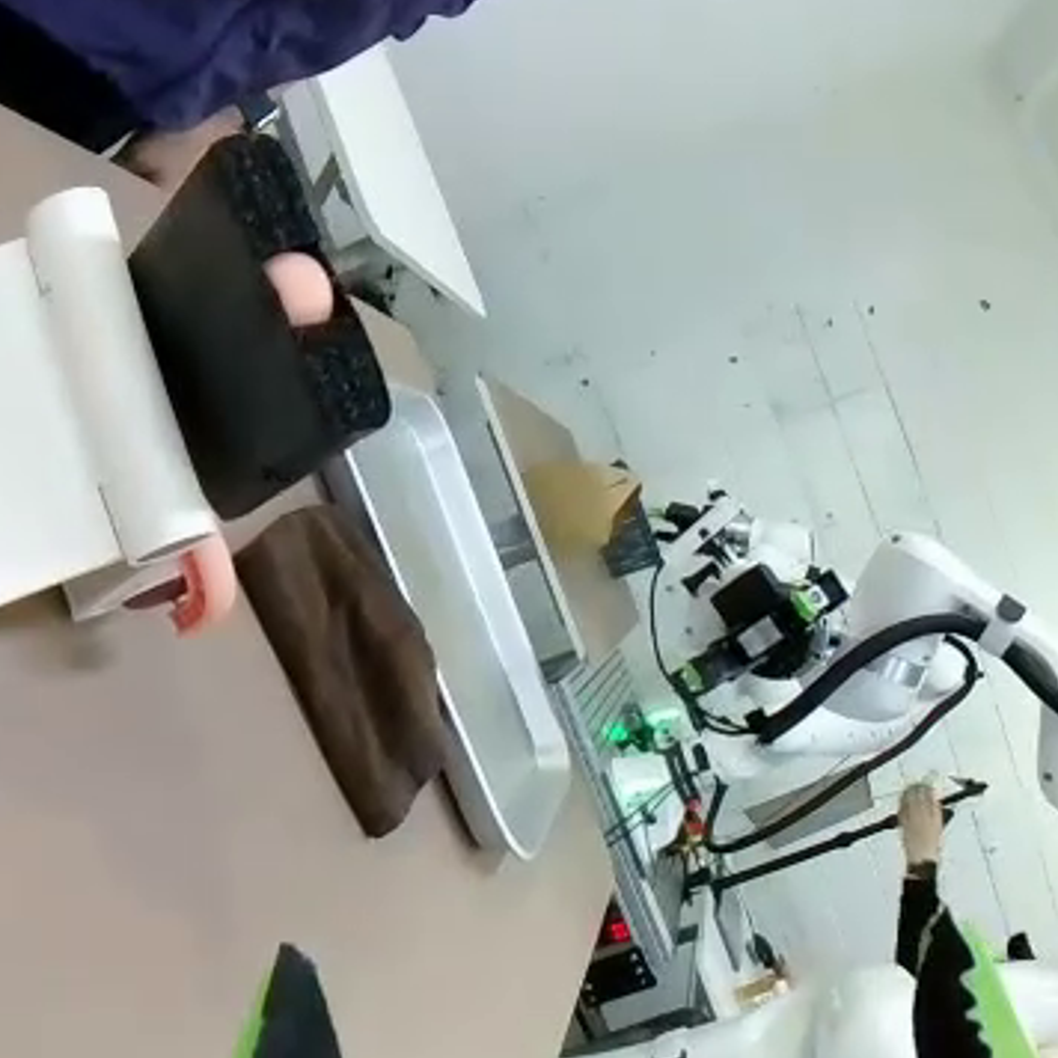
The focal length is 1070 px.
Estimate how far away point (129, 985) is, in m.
0.32
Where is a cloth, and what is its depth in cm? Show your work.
Pixel: (343, 631)
Edges: (288, 514), (418, 788)
Span in the image = √((418 − 288)² + (788 − 514)²) = 303 px
Actual span ≈ 16.6 cm
Distance from the camera = focal length × actual span / span in the image = 1070 × 16.6 / 303 = 58.6 cm
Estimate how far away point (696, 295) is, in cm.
401.7
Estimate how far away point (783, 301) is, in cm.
397.2
